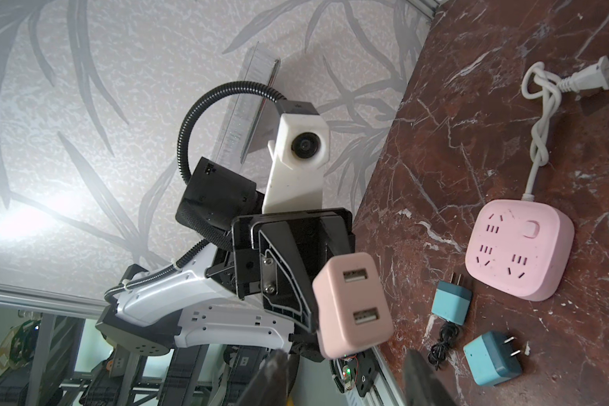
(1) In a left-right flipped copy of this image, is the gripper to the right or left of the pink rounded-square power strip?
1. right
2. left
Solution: 1. right
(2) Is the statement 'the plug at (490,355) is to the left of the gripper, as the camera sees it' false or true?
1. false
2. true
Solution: 1. false
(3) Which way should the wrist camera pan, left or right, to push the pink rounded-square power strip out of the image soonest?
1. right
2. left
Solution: 2. left
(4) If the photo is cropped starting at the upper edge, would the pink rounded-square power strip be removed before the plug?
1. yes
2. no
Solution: 1. yes
